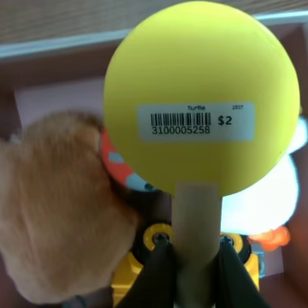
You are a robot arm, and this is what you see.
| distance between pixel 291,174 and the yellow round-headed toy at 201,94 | 10.3 centimeters |
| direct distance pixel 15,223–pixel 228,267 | 11.3 centimeters |
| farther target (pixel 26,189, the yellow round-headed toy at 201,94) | pixel 26,189 |
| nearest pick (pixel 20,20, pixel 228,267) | pixel 228,267 |
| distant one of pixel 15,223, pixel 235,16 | pixel 15,223 |
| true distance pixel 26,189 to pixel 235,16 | 12.5 centimeters |
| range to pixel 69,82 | 21.8 centimeters |
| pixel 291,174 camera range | 15.0 centimeters |
